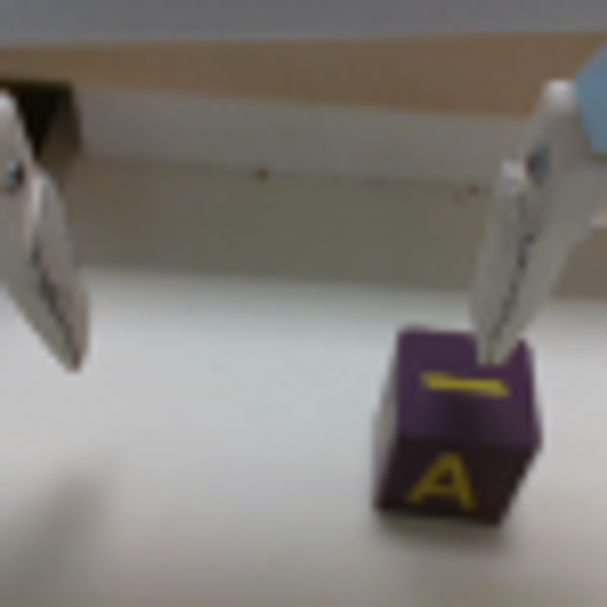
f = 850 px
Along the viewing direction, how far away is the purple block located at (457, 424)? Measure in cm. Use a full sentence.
The estimated depth of the purple block located at (457, 424) from the camera is 19.5 cm.
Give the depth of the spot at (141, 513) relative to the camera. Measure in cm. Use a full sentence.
Relative to the camera, the spot at (141, 513) sits at a depth of 21.5 cm.
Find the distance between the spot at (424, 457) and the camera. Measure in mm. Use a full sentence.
The distance between the lens and the spot at (424, 457) is 198 mm.
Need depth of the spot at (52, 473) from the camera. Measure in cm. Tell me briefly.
The spot at (52, 473) is at a depth of 22.0 cm.
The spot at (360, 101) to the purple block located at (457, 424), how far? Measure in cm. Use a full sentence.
Measured point to point, the spot at (360, 101) and the purple block located at (457, 424) are 9.8 cm apart.
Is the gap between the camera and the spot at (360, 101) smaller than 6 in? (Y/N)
N
